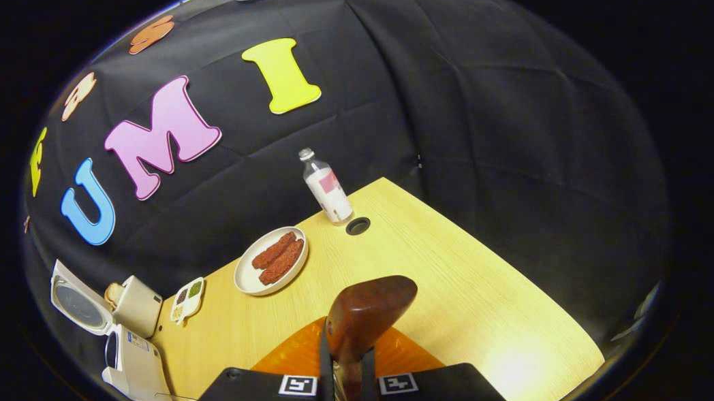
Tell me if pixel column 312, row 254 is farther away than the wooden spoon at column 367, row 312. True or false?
true
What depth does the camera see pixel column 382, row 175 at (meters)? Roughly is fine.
~0.80 m
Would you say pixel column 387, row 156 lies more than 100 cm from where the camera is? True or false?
false
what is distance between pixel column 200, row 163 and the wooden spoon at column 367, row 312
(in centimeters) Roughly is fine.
~64 cm
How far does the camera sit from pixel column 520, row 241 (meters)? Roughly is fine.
~0.60 m
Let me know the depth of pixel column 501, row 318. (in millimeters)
~181 mm
